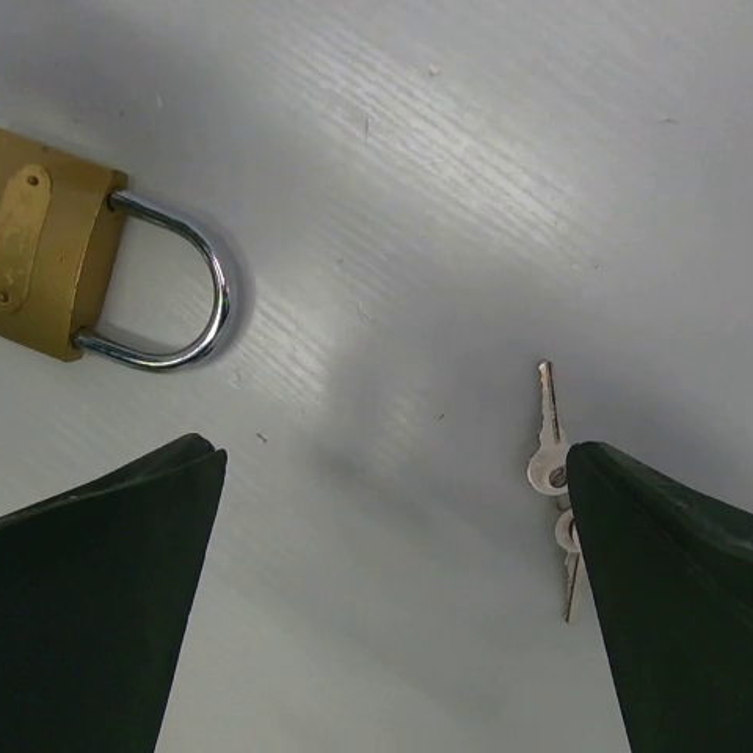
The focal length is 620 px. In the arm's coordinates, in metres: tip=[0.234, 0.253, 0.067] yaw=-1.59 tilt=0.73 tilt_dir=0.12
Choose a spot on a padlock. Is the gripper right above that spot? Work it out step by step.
Padlock: at (38, 212)
Going straight down, the gripper lands at: (416, 402)
Gap right in the image ~ -0.120 m
Gap up in the image ~ 0.062 m
Image right, in the arm's axes = (cos(yaw), sin(yaw)) = (cos(-1.59), sin(-1.59)) = (-0.019, -1.000)
Image up, in the arm's axes = (-sin(yaw), cos(yaw)) = (1.000, -0.019)
Move = gap right * image right + gap up * image up = -0.120 * (-0.019, -1.000) + 0.062 * (1.000, -0.019) = (0.064, 0.119) m
New position = tip + move = (0.234, 0.253) + (0.064, 0.119) = (0.298, 0.372) m
Length of the move = sqrt(0.064**2 + 0.119**2) = 0.135 m
Lined up (within 0.02 m)? 0.135 >= 0.02, so no
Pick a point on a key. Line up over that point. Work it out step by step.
Key: at (548, 466)
Going straight down, the gripper lands at: (416, 402)
Gap right in the image ~ 0.043 m
Gap up in the image ~ -0.020 m
Image right, in the arm's axes = (cos(yaw), sin(yaw)) = (cos(-1.59), sin(-1.59)) = (-0.019, -1.000)
Image up, in the arm's axes = (-sin(yaw), cos(yaw)) = (1.000, -0.019)
Move = gap right * image right + gap up * image up = 0.043 * (-0.019, -1.000) + (-0.020) * (1.000, -0.019) = (-0.021, -0.043) m
New position = tip + move = (0.234, 0.253) + (-0.021, -0.043) = (0.213, 0.210) m
Length of the move = sqrt((-0.021)**2 + (-0.043)**2) = 0.048 m
Lined up before moving (within 0.02 m)? 0.048 >= 0.02, so no
